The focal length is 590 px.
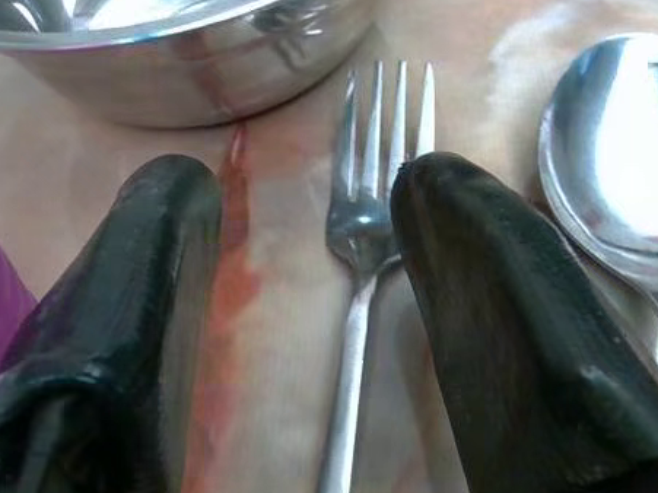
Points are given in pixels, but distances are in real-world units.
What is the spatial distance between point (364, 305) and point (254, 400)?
0.027m

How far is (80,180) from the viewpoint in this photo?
145mm

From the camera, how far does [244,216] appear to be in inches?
5.26

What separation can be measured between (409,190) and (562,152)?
0.119 ft

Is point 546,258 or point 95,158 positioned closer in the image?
point 546,258

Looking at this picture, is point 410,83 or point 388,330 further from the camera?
point 410,83

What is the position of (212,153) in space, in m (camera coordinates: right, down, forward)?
(-0.030, -0.024, 0.147)

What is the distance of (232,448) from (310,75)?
95 millimetres

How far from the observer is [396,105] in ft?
0.482

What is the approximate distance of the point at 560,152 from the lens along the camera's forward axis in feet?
0.390

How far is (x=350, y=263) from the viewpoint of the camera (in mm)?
120

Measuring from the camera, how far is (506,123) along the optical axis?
14.0cm

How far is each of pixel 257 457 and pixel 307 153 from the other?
0.073 meters

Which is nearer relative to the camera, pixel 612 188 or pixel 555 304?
pixel 555 304

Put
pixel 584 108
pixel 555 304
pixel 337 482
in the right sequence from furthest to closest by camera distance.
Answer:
pixel 584 108 → pixel 337 482 → pixel 555 304

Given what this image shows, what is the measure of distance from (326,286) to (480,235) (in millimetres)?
46

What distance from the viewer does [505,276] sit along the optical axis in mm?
67

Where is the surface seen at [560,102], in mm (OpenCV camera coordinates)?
(49, -30, 125)

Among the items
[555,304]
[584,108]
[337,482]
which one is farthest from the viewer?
[584,108]

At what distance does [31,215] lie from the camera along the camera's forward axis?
141mm

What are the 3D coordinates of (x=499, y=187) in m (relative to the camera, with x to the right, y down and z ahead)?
(0.025, -0.009, 0.088)

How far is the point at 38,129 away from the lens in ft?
0.521

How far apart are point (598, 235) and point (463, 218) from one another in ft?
0.140
